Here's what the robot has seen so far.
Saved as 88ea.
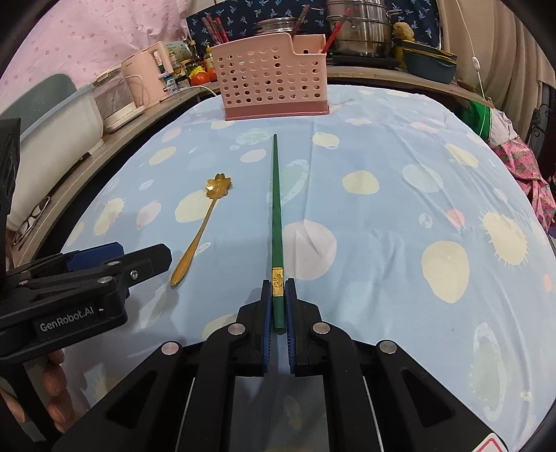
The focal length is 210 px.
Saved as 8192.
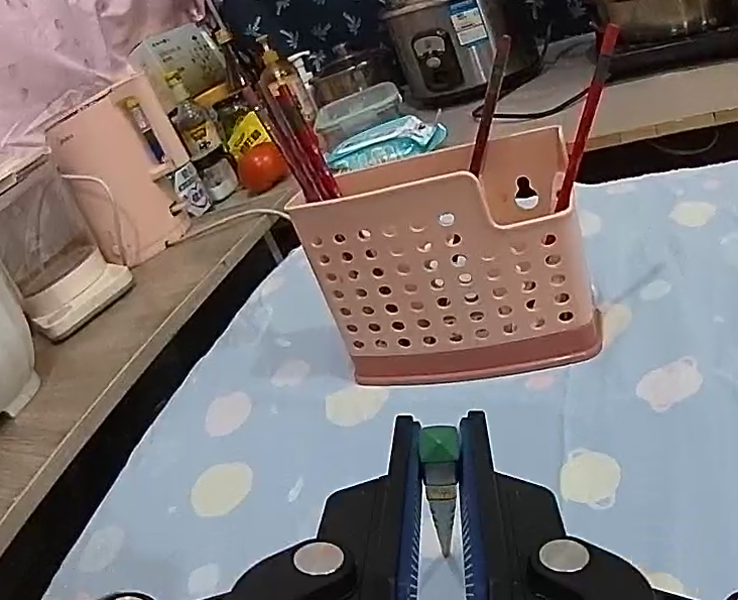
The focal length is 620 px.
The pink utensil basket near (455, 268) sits 0.393 m from the camera.
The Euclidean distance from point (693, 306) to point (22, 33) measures 1.051 m.
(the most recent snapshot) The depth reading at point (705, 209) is 0.489 m.
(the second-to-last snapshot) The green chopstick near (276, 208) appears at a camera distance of 0.169 m.
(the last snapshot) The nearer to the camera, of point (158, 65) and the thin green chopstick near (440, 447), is the thin green chopstick near (440, 447).
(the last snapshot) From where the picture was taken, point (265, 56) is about 1.197 m away.
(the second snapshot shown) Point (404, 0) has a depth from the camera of 0.962 m.
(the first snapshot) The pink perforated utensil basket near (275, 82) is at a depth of 0.278 m.
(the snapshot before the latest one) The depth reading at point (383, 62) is 0.566 m.
